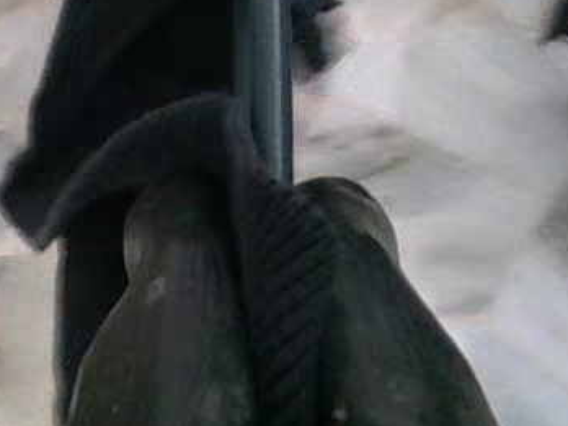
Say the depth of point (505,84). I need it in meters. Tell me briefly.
The z-distance from the camera to point (505,84) is 1.000 meters.
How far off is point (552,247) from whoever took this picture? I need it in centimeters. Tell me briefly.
From the viewpoint of this photo, point (552,247) is 86.8 centimeters away.
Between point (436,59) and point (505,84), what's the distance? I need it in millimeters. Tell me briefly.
Point (436,59) and point (505,84) sit about 104 millimeters from each other.
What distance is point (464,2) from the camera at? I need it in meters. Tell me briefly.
Point (464,2) appears at a camera distance of 1.095 meters.
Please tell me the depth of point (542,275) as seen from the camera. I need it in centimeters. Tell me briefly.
From the viewpoint of this photo, point (542,275) is 84.8 centimeters away.
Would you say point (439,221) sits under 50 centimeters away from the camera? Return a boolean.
False
